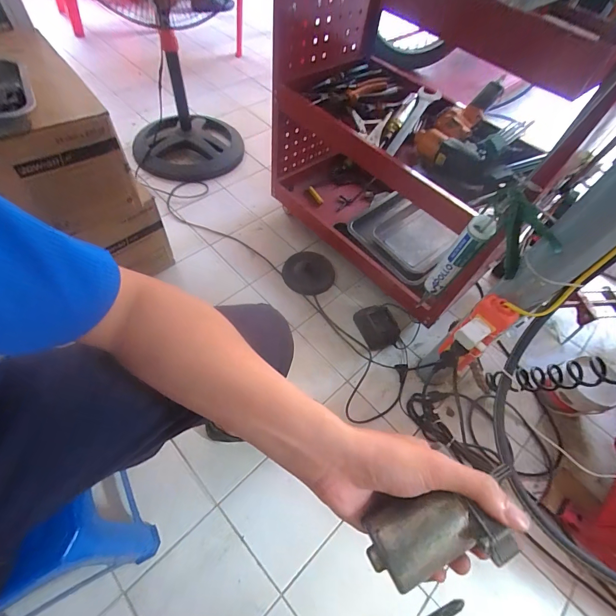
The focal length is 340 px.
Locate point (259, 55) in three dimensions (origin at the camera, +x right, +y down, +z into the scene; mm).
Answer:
(-206, -1080, 1443)

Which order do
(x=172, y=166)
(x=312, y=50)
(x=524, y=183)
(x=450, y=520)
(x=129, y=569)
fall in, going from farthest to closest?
(x=172, y=166) > (x=312, y=50) > (x=129, y=569) > (x=524, y=183) > (x=450, y=520)

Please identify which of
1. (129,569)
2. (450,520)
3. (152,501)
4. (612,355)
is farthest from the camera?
(612,355)

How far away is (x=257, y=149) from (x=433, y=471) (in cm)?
124.1

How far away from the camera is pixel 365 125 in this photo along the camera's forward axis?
81.1 cm

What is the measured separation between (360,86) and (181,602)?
117.7 cm

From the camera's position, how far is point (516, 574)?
659 millimetres

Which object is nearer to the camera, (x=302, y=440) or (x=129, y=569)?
(x=302, y=440)

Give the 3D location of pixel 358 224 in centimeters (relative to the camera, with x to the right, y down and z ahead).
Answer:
(15.8, -26.2, 105.5)

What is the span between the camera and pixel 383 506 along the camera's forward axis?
0.245 meters

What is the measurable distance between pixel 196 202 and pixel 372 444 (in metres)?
1.041

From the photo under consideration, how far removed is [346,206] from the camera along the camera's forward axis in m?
1.080

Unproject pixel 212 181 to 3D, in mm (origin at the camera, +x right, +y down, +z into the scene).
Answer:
(-321, -427, 1135)

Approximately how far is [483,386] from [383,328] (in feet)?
0.929

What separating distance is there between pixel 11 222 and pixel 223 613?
2.361ft

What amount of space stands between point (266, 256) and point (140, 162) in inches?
23.35

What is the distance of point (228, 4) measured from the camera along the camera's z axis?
146.1 cm

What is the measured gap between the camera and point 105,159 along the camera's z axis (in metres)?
0.626

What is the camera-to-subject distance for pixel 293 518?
2.239ft

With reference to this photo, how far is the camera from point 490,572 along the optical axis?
650 mm

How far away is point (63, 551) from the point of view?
1.459ft

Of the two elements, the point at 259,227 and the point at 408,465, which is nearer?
the point at 408,465

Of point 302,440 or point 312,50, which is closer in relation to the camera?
point 302,440
